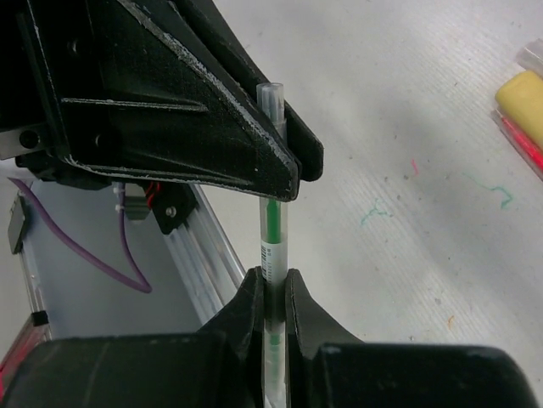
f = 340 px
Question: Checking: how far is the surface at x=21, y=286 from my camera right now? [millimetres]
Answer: Depth: 774 millimetres.

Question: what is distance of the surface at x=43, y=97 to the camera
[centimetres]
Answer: 10.6 centimetres.

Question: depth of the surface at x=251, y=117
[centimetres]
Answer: It's 9.3 centimetres away.

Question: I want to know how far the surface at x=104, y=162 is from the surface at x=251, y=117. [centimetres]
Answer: About 5.8 centimetres apart.

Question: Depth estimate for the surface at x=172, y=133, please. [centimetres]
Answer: Its depth is about 10.7 centimetres.

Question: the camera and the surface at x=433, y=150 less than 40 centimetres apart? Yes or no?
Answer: yes

